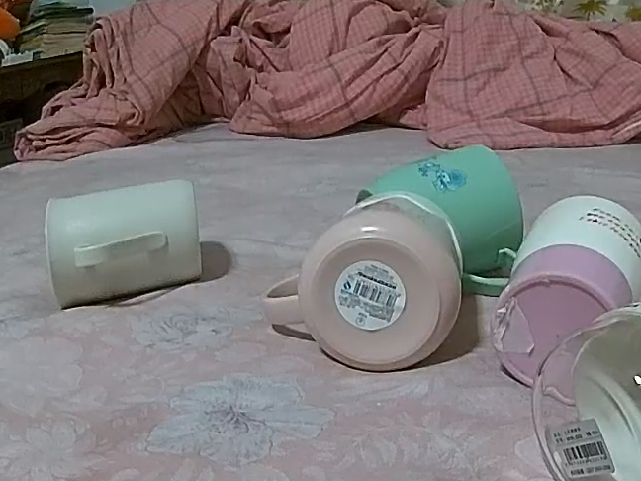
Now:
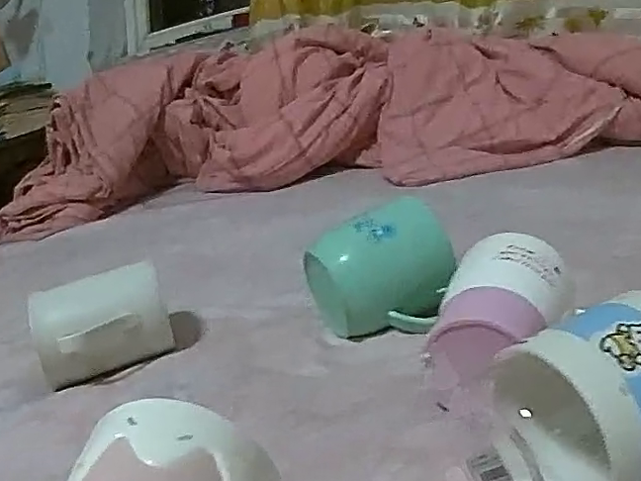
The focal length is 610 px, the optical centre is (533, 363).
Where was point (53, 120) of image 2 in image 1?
[93, 40]
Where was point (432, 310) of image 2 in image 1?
[495, 270]
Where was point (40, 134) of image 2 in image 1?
[76, 56]
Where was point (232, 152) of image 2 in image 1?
[275, 95]
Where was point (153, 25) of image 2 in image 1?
out of view
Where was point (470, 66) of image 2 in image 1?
[529, 40]
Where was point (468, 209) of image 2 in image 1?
[525, 179]
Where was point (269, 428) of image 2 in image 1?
[306, 373]
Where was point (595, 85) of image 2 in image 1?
out of view
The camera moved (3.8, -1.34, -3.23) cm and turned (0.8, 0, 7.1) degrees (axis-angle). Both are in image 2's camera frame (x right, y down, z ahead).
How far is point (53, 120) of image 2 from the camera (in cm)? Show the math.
Match in image 1: (93, 40)
Lens distortion: too large to triangulate
Estimated depth ~ 82.3 cm
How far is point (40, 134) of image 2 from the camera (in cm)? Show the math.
Match in image 1: (76, 56)
Lens distortion: too large to triangulate
Estimated depth ~ 117.6 cm
